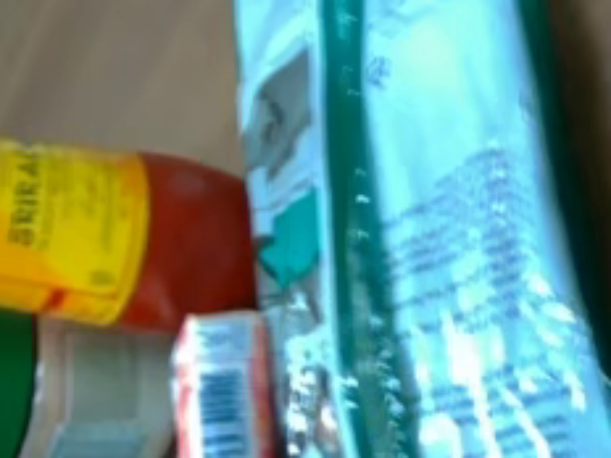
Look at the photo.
**Question:** Is the spot at pixel x=346, y=259 nearer the camera than the spot at pixel x=514, y=211, or is it the reverse?
**Answer:** spot at pixel x=514, y=211

**Question:** For this image, is the camera closer to the spot at pixel x=520, y=225 or not, when compared with the spot at pixel x=283, y=64? True or false?
**Answer:** True.

**Question:** From where this photo was taken, how far away is the spot at pixel x=470, y=361? Measure in cm. Number only.
**Answer:** 18.4

**Question:** Can you tell if the spot at pixel x=588, y=361 is more than 9.3 centimeters away from the camera? True or false?
**Answer:** True.

**Question:** Tell me the distance between the camera and the spot at pixel x=433, y=285. Measure in cm. Number only.
**Answer:** 19.5

**Question:** Estimate how far the spot at pixel x=433, y=285 lies from the spot at pixel x=346, y=259 in the physical scene. Measure in cm. Number only.
**Answer:** 3.2

